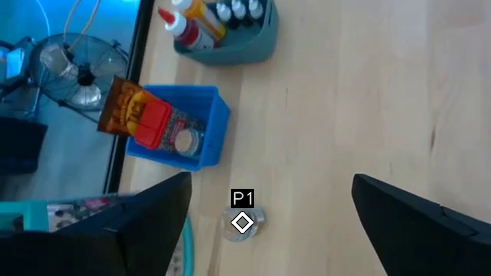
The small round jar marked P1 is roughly 4.1 centimeters across.
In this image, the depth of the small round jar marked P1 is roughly 28.2 centimeters.
